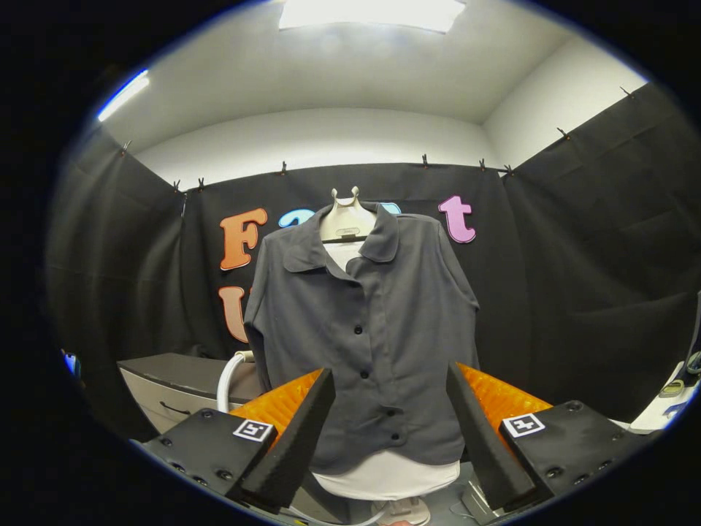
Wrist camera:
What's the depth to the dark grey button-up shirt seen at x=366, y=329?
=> 0.425 m
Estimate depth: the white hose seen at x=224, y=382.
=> 0.417 m
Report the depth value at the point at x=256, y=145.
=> 1.858 m
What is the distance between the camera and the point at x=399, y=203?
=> 1.206 m
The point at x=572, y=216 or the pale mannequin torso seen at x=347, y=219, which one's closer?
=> The pale mannequin torso seen at x=347, y=219
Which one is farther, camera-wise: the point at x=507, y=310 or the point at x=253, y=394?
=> The point at x=507, y=310
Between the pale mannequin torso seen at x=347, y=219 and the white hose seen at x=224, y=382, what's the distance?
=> 0.510 m
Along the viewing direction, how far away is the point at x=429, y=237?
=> 0.491 m
